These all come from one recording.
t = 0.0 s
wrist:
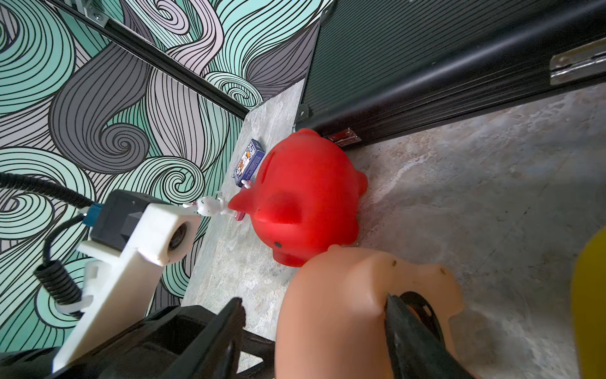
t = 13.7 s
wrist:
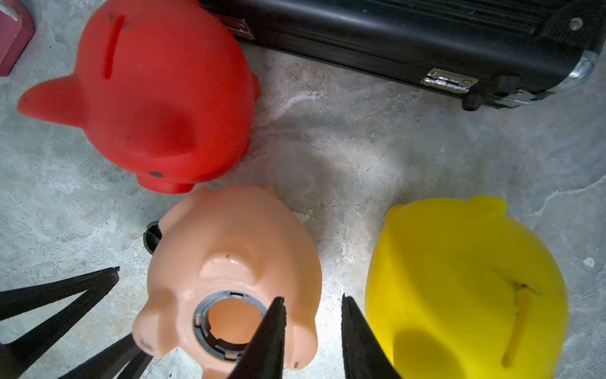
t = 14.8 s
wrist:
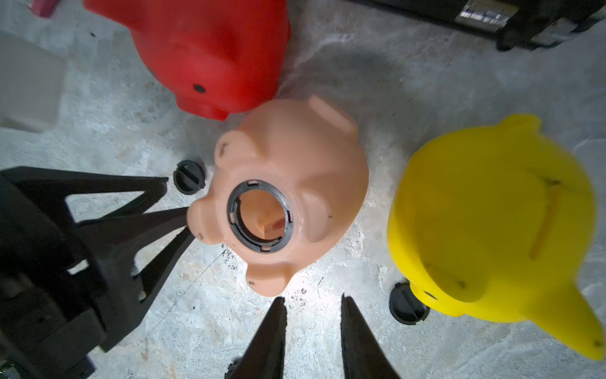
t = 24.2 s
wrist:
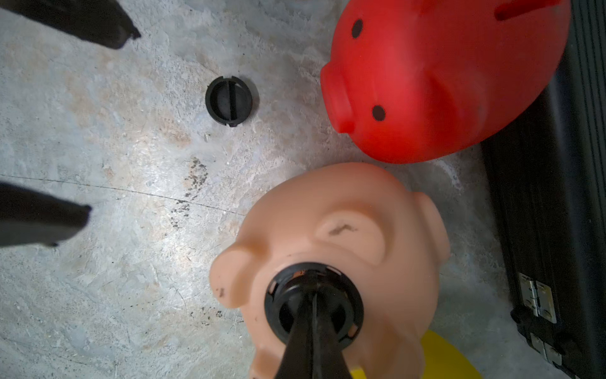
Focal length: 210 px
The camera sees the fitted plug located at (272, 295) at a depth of 9.4 centimetres.
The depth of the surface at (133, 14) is 16.1 centimetres.
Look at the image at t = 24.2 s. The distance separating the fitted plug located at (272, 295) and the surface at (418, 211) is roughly 8.1 centimetres.
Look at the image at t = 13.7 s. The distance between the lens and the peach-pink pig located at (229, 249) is 10.7 centimetres.
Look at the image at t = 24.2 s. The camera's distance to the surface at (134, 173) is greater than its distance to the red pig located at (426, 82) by 8.0 centimetres.
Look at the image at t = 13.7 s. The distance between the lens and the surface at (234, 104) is 14.4 centimetres.
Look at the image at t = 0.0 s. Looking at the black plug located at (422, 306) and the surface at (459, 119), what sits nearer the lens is the black plug located at (422, 306).
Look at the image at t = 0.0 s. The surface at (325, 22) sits 30.1 centimetres from the camera.
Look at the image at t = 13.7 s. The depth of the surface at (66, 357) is 24.7 centimetres.
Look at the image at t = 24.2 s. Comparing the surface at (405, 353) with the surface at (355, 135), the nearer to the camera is the surface at (405, 353).
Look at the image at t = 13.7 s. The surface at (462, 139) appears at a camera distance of 18.3 centimetres.
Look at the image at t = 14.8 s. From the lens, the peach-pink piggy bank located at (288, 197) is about 11.2 centimetres away.
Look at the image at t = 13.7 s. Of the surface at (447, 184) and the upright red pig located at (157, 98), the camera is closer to the upright red pig located at (157, 98).
